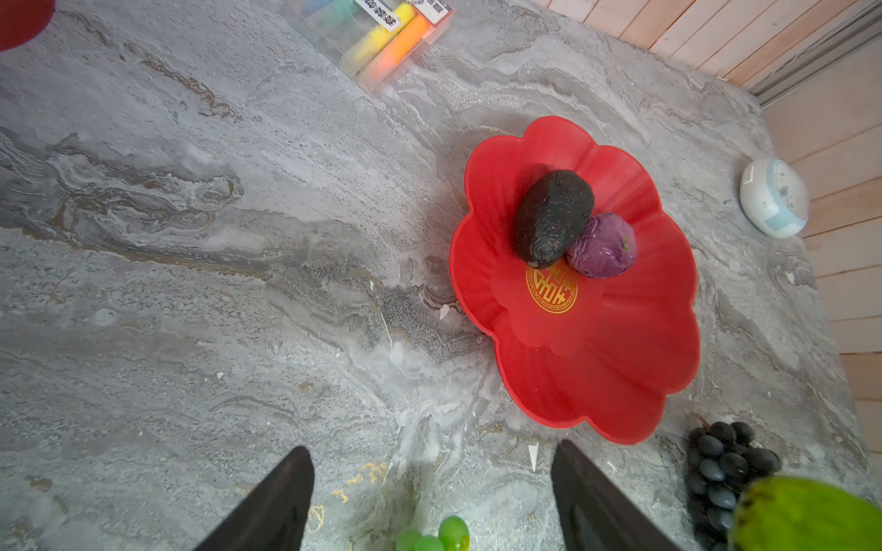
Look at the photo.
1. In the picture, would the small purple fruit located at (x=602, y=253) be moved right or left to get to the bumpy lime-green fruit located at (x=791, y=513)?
Right
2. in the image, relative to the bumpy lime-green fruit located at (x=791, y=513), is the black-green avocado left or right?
Left
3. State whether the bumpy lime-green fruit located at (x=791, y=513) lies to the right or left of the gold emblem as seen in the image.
Right
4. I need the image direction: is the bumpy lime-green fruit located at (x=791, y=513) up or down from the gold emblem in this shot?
Down
